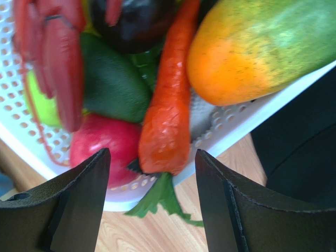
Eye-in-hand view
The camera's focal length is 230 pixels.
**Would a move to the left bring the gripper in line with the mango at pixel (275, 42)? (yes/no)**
no

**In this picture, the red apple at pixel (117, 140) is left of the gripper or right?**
left

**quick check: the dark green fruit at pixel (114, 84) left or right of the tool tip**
left

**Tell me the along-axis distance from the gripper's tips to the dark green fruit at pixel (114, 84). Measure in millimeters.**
54 mm

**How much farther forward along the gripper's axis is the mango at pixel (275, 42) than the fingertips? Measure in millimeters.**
25 mm

